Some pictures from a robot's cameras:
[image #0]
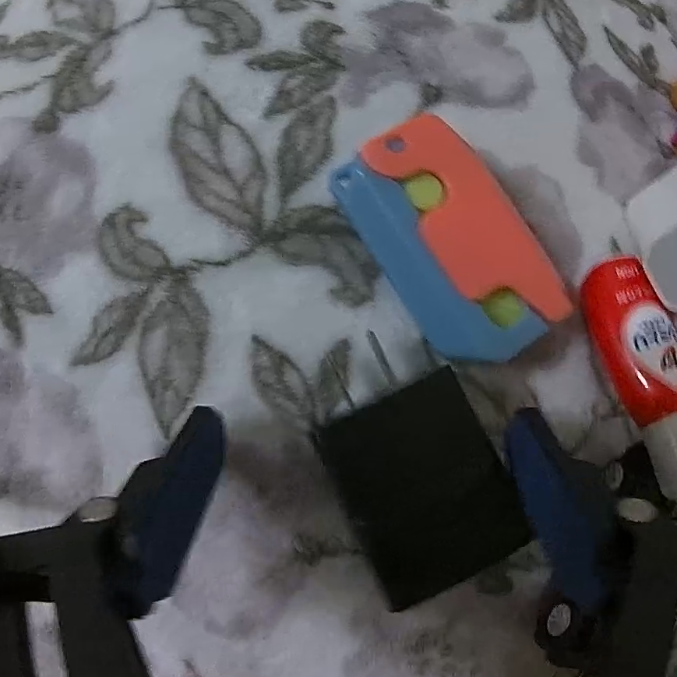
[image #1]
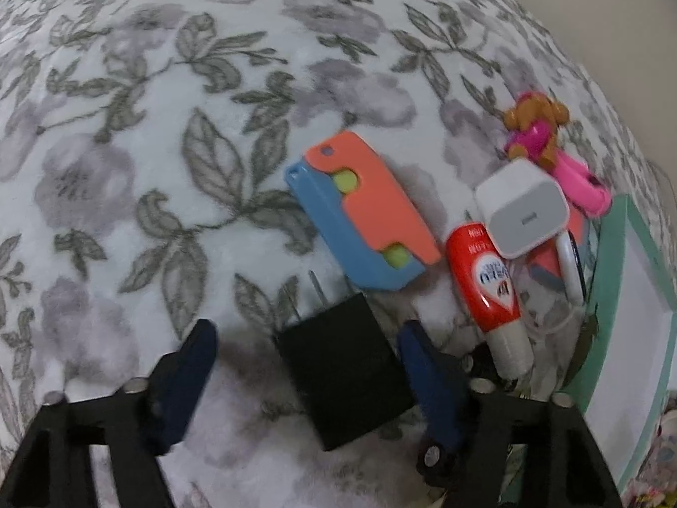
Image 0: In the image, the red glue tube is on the right.
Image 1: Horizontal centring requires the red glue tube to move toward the left.
